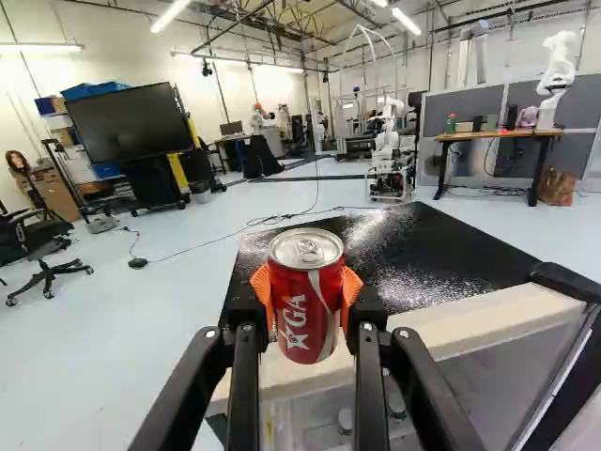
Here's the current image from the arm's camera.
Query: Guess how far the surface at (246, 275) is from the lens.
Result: 0.39 m
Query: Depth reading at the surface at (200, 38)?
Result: 5.57 m
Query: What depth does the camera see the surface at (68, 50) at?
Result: 3.97 m
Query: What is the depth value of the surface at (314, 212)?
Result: 2.92 m
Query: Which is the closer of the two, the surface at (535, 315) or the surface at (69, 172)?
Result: The surface at (535, 315)
